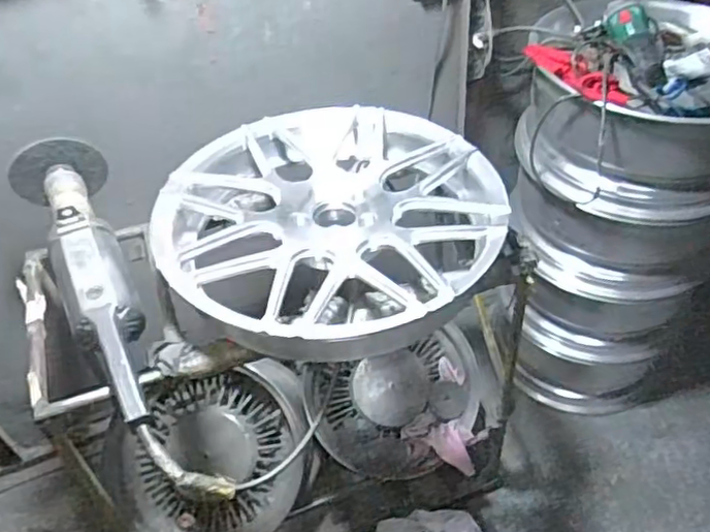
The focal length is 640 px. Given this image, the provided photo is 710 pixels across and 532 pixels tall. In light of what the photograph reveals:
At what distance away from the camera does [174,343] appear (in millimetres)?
861

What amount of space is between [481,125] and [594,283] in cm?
46.9

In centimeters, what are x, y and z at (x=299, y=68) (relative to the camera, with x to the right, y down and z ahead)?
(-9.8, -36.5, 121.1)

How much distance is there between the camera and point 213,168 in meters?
1.03

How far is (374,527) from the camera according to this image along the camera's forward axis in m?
1.30

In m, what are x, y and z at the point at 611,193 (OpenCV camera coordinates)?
(0.464, -0.131, 1.118)

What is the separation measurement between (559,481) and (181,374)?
35.65 inches

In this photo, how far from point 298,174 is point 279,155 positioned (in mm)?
98

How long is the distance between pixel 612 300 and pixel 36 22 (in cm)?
111.9

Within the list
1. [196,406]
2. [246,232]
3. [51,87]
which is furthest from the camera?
[196,406]

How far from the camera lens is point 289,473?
3.809 ft

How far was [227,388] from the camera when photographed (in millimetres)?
1201

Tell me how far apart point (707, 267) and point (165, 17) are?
1.10 m

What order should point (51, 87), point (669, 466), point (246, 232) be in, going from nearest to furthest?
point (246, 232)
point (51, 87)
point (669, 466)

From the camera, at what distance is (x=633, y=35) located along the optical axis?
1.03m

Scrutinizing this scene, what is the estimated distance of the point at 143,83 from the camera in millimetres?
1124

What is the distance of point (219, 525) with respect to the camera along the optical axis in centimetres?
117.8

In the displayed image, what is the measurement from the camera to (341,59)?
1.23m

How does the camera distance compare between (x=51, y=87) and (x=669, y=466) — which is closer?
(x=51, y=87)

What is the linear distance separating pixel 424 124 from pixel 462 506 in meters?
0.80

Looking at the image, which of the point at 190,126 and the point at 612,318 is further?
the point at 612,318

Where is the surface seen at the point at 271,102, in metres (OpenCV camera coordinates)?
(-0.150, -0.303, 1.221)
